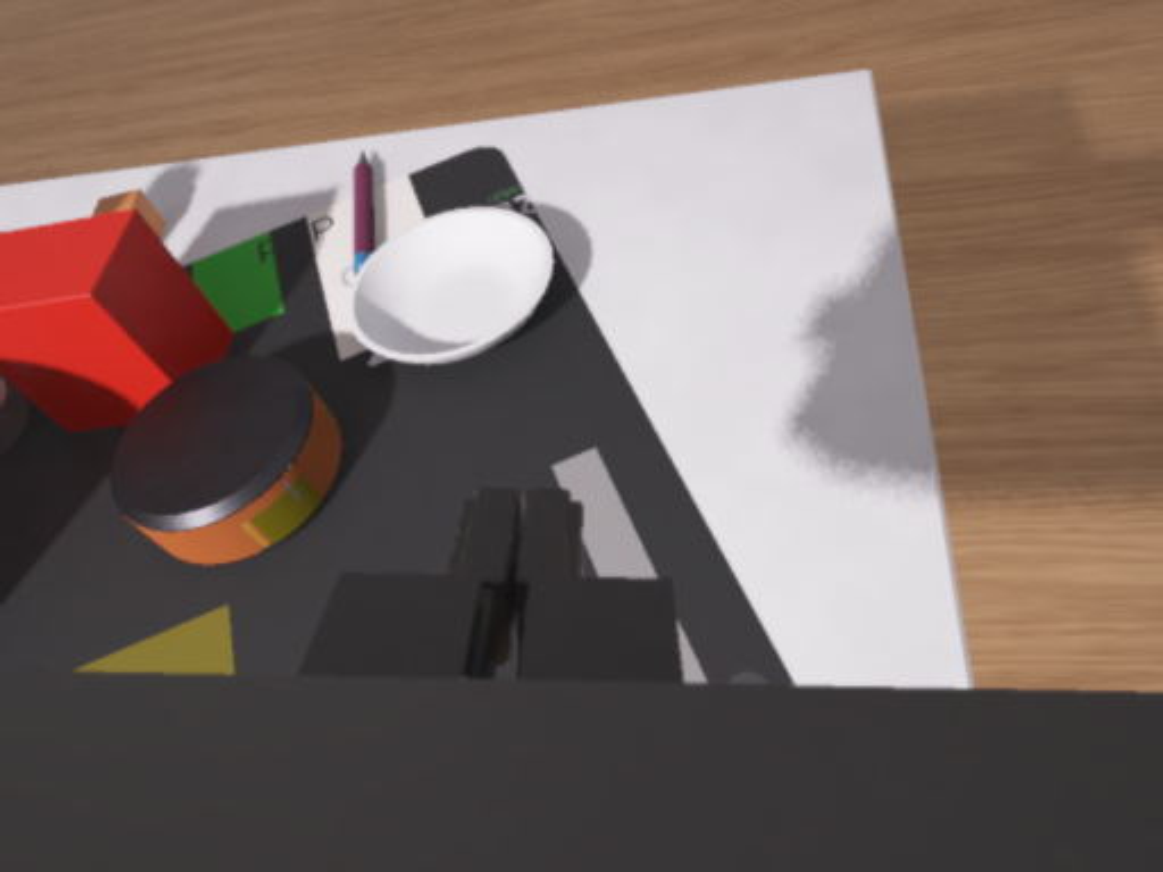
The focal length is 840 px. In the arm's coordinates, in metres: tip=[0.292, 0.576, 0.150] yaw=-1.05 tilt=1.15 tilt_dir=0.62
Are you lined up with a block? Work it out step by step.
Block: pixel (101, 319)
Where the gripper would land if lowered straight down: (660, 782)
Offset right in the picture ≈ -0.209 m
Offset up in the picture ≈ 0.168 m
Picture right, in the arm's axes = (cos(yaw), sin(yaw)) = (cos(-1.05), sin(-1.05)) = (0.498, -0.867)
Picture up, in the arm's axes = (-sin(yaw), cos(yaw)) = (0.867, 0.498)
Move = offset right · picture right + offset up · picture up = -0.209 · (0.498, -0.867) + 0.168 · (0.867, 0.498) = (0.042, 0.265) m
Target = tip + move = (0.292, 0.576) + (0.042, 0.265) = (0.334, 0.841) m
Length of the move = √(0.042² + 0.265²) = 0.268 m
Lined up (within 0.02 m)? 0.268 ≥ 0.02, so no
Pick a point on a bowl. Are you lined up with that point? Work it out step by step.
Bowl: pixel (450, 284)
Where the gripper would land if lowered straight down: (660, 782)
Offset right in the picture ≈ -0.091 m
Offset up in the picture ≈ 0.226 m
Picture right, in the arm's axes = (cos(yaw), sin(yaw)) = (cos(-1.05), sin(-1.05)) = (0.498, -0.867)
Picture up, in the arm's axes = (-sin(yaw), cos(yaw)) = (0.867, 0.498)
Move = offset right · picture right + offset up · picture up = -0.091 · (0.498, -0.867) + 0.226 · (0.867, 0.498) = (0.151, 0.191) m
Target = tip + move = (0.292, 0.576) + (0.151, 0.191) = (0.443, 0.767) m
Length of the move = √(0.151² + 0.191²) = 0.243 m
Lined up (within 0.02 m)? 0.243 ≥ 0.02, so no
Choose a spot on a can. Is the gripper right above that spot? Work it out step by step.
Can: pixel (228, 459)
Where the gripper would land if lowered straight down: (660, 782)
Offset right in the picture ≈ -0.155 m
Offset up in the picture ≈ 0.113 m
Picture right, in the arm's axes = (cos(yaw), sin(yaw)) = (cos(-1.05), sin(-1.05)) = (0.498, -0.867)
Picture up, in the arm's axes = (-sin(yaw), cos(yaw)) = (0.867, 0.498)
Move = offset right · picture right + offset up · picture up = -0.155 · (0.498, -0.867) + 0.113 · (0.867, 0.498) = (0.021, 0.191) m
Target = tip + move = (0.292, 0.576) + (0.021, 0.191) = (0.313, 0.767) m
Length of the move = √(0.021² + 0.191²) = 0.192 m
Lined up (within 0.02 m)? 0.192 ≥ 0.02, so no
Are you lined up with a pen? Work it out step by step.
Pen: pixel (364, 212)
Where the gripper would land if lowered straight down: (660, 782)
Offset right in the picture ≈ -0.142 m
Offset up in the picture ≈ 0.285 m
Picture right, in the arm's axes = (cos(yaw), sin(yaw)) = (cos(-1.05), sin(-1.05)) = (0.498, -0.867)
Picture up, in the arm's axes = (-sin(yaw), cos(yaw)) = (0.867, 0.498)
Move = offset right · picture right + offset up · picture up = -0.142 · (0.498, -0.867) + 0.285 · (0.867, 0.498) = (0.176, 0.265) m
Target = tip + move = (0.292, 0.576) + (0.176, 0.265) = (0.468, 0.841) m
Length of the move = √(0.176² + 0.265²) = 0.318 m
Lined up (within 0.02 m)? 0.318 ≥ 0.02, so no
